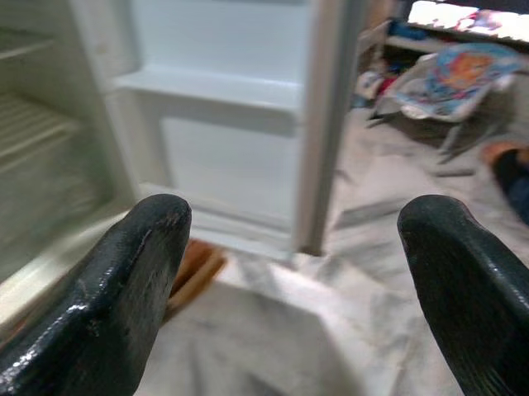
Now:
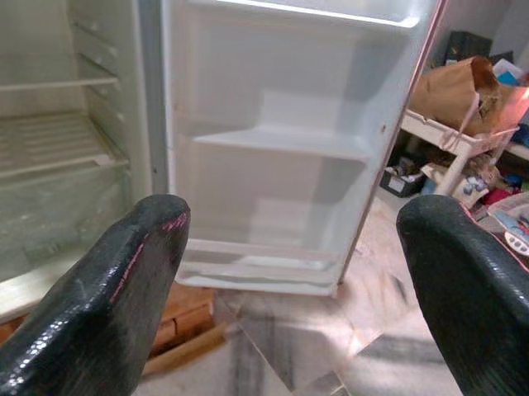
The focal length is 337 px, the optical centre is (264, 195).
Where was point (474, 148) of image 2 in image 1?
[361, 46]
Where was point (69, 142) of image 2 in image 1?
[21, 122]
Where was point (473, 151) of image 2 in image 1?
[361, 49]
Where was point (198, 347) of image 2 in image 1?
[208, 271]
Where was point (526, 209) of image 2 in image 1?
[410, 85]
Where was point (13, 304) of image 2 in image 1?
[40, 284]
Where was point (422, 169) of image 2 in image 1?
hidden
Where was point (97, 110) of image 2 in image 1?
[31, 85]
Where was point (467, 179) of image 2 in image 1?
[362, 75]
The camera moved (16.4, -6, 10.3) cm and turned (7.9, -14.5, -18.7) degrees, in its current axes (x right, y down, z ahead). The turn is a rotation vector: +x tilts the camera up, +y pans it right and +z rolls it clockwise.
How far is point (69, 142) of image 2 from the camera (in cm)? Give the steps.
Match in image 1: (21, 122)
Lens distortion: small
Without the rotation = (21, 122) rotated by (-7.9, 14.5, 18.7) degrees = (159, 125)
Parallax in x = 159 - 69 = 90 px
Pixels from centre = 159 - 264 = -105 px
Depth = (focal length × move right - pixels from centre × move ahead) / parallax = (337 × 16.4 - (-105) × 10.3) / 90 = (5526.8 - (-1081.5)) / 90 = 6608.3 / 90 = 73.4 cm
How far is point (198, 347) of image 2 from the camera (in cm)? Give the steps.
Match in image 1: (208, 271)
Lens distortion: small
Without the rotation = (208, 271) rotated by (-7.9, 14.5, 18.7) degrees = (262, 310)
Parallax in x = 262 - 198 = 64 px
Pixels from centre = 262 - 264 = -2 px
Depth = (focal length × move right - pixels from centre × move ahead) / parallax = (337 × 16.4 - (-2) × 10.3) / 64 = (5526.8 - (-20.6)) / 64 = 5547.4 / 64 = 86.7 cm
